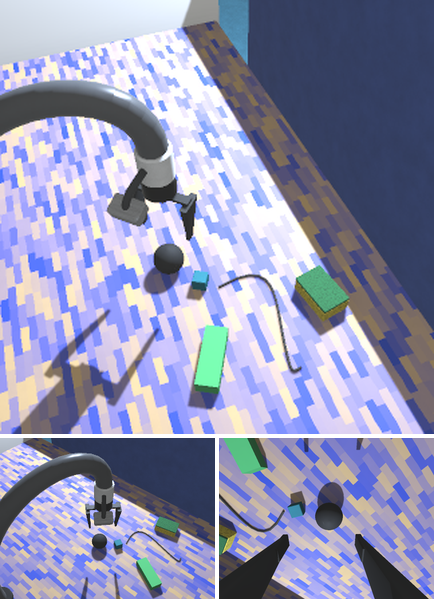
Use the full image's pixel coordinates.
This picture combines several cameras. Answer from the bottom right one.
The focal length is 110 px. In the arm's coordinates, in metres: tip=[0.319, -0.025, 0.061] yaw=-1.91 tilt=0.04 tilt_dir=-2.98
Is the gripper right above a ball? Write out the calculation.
Ball: pixel (329, 516)
Going straight down, the gripper lands at: (323, 518)
Offset right in the image ≈ 0.012 m
Offset up in the image ≈ 0.004 m
Image right, in the arm's axes = (cos(yaw), sin(yaw)) = (cos(-1.91), sin(-1.91)) = (-0.333, -0.943)
Image up, in the arm's axes = (-sin(yaw), cos(yaw)) = (0.943, -0.333)
Move = offset right × image right + offset up × image up = 0.012 × (-0.333, -0.943) + 0.004 × (0.943, -0.333) = (0.000, -0.013) m
New position = tip + move = (0.319, -0.025) + (0.000, -0.013) = (0.319, -0.038) m
Distance to move = √(0.000² + (-0.013)²) = 0.013 m
Lined up (within 0.02 m)? 0.013 < 0.02, so yes
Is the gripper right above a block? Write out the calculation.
Block: pixel (296, 509)
Going straight down, the gripper lands at: (323, 518)
Offset right in the image ≈ -0.063 m
Offset up in the image ≈ 0.011 m
Image right, in the arm's axes = (cos(yaw), sin(yaw)) = (cos(-1.91), sin(-1.91)) = (-0.333, -0.943)
Image up, in the arm's axes = (-sin(yaw), cos(yaw)) = (0.943, -0.333)
Move = offset right × image right + offset up × image up = -0.063 × (-0.333, -0.943) + 0.011 × (0.943, -0.333) = (0.031, 0.056) m
New position = tip + move = (0.319, -0.025) + (0.031, 0.056) = (0.350, 0.031) m
Distance to move = √(0.031² + 0.056²) = 0.064 m
Lined up (within 0.02 m)? 0.064 ≥ 0.02, so no
